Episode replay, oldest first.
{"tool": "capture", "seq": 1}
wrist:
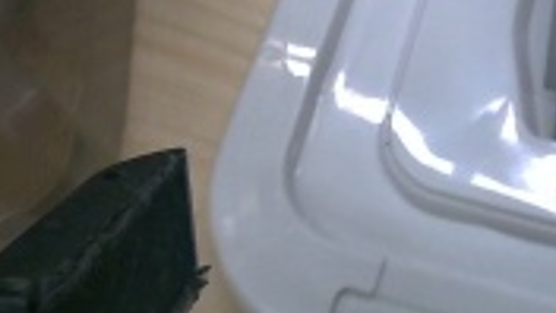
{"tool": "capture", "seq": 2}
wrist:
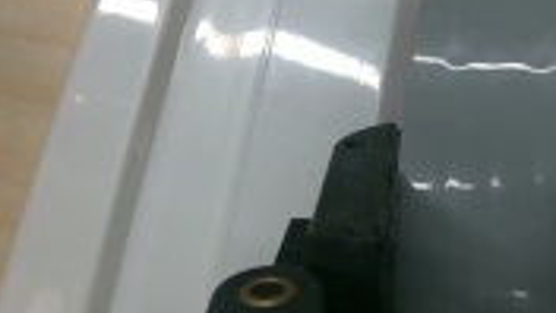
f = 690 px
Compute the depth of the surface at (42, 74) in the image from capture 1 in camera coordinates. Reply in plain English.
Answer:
I'd say 7.8 inches.
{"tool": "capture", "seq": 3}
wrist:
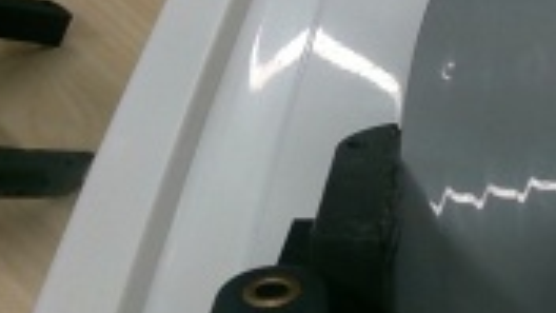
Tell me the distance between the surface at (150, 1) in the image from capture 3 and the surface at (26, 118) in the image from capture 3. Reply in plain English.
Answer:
Just about 3.2 inches.
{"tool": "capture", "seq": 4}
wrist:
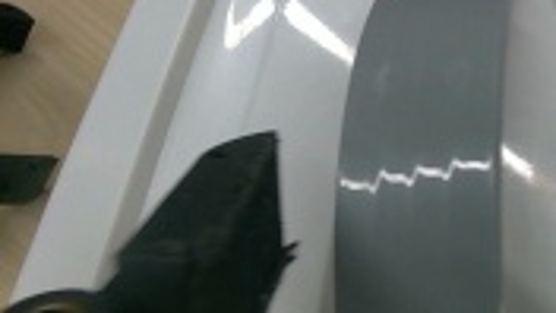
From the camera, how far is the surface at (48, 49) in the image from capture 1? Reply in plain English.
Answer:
I'd estimate 8.0 inches.
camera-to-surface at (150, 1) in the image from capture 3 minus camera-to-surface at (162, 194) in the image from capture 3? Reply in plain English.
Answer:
The surface at (150, 1) in the image from capture 3 sits 8.0 inches further back.
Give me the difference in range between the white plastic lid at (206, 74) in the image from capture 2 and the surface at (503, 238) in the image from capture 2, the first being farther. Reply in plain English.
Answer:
Roughly 2.7 inches.
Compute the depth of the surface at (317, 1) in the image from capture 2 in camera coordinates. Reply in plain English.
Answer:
5.9 inches from the camera.
